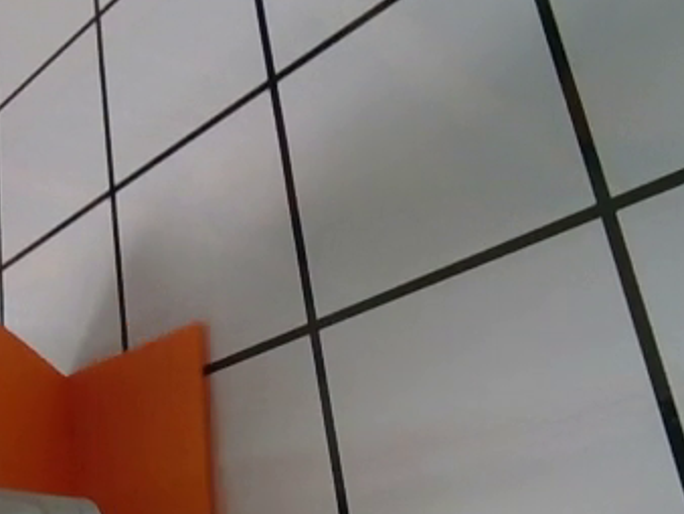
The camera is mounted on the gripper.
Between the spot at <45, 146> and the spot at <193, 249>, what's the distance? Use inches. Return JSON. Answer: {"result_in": 5.6}
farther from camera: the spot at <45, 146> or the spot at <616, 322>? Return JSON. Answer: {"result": "spot at <45, 146>"}
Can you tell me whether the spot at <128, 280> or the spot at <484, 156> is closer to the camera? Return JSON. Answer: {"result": "spot at <484, 156>"}
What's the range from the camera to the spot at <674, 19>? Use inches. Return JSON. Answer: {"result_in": 8.8}
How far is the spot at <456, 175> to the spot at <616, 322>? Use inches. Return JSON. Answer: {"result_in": 2.6}
